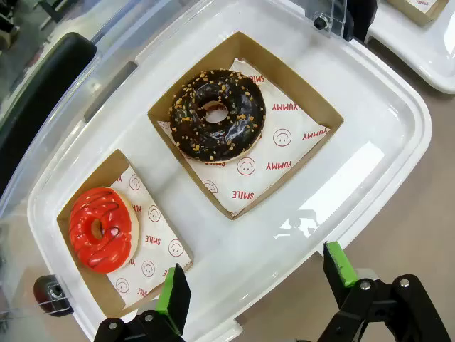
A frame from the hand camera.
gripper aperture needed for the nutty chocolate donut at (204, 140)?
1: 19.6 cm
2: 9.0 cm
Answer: 2
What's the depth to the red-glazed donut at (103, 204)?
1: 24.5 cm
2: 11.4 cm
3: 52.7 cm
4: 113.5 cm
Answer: 1
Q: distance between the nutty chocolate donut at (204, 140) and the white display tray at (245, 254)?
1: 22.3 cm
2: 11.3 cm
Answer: 2
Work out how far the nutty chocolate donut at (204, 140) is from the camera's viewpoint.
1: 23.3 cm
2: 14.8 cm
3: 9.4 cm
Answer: 1
